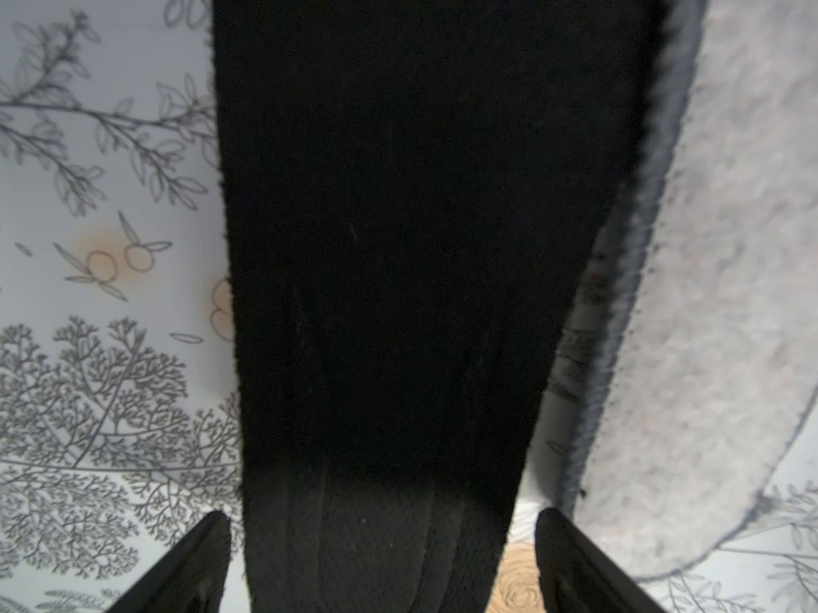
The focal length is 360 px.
**Question:** On a mirror-reversed display of this view, which side of the grey insole near <749, 280> would the flat black foot-shaped insole near <413, 251> show up on, left or right?
**Answer:** right

**Question:** To push the grey insole near <749, 280> away from the flat black foot-shaped insole near <413, 251>, which side of the grey insole near <749, 280> does my hand go on, right or left, from the camera's view?
**Answer:** left

